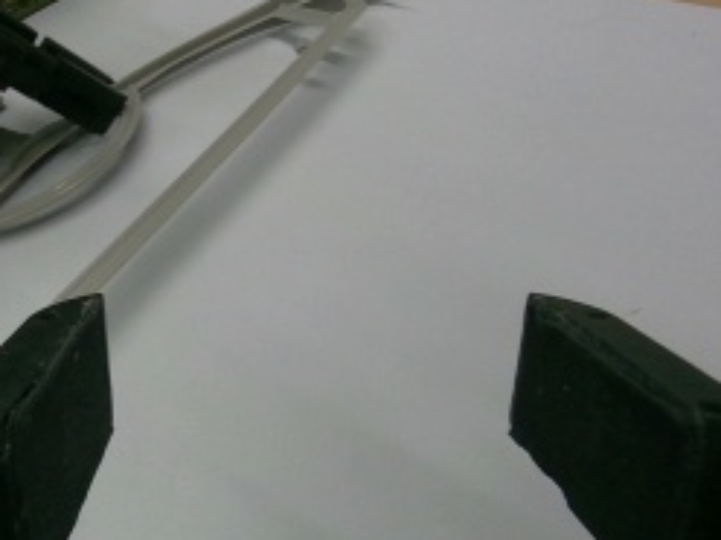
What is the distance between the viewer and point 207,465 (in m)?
0.18

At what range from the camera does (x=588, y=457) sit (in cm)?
9.0

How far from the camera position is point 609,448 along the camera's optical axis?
0.281 feet

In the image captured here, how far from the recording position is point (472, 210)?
10.27 inches

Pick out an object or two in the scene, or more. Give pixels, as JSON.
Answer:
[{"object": "hanger", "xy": [216, 149]}]

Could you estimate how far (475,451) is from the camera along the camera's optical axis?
19.0cm

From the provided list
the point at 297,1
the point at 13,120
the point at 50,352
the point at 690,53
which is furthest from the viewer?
the point at 297,1

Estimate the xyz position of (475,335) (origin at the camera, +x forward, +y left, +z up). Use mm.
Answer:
(218, -37, -22)

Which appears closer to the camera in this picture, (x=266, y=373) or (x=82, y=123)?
(x=266, y=373)

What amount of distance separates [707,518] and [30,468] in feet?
0.25

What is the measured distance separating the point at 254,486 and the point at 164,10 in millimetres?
328

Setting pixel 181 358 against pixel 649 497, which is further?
pixel 181 358

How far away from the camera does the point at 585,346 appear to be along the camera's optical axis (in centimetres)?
9.0

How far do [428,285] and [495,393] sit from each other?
0.05 metres

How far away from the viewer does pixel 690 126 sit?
0.30 m

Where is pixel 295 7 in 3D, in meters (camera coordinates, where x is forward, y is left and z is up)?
(0.369, 0.039, 0.152)

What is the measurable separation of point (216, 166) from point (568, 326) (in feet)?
0.71

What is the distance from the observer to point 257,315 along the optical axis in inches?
8.84
